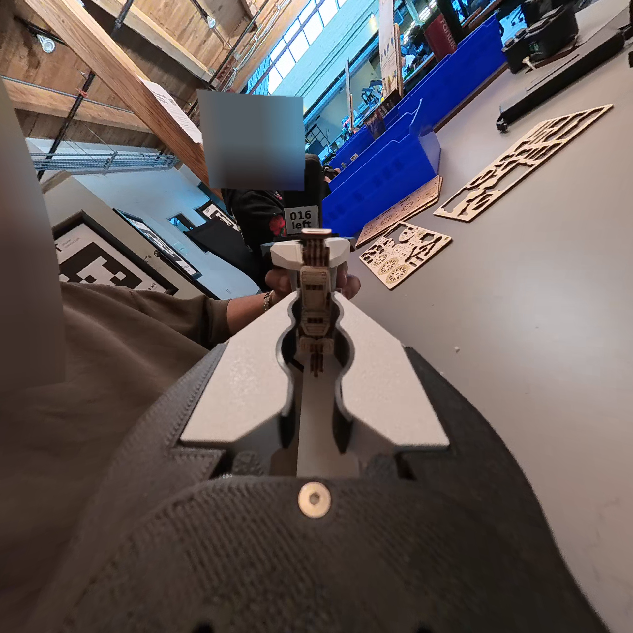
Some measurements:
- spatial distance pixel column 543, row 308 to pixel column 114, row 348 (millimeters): 372
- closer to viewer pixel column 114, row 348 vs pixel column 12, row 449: pixel column 12, row 449
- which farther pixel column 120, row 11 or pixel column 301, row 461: pixel column 120, row 11
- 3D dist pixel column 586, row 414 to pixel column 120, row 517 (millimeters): 183
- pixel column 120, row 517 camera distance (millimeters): 51
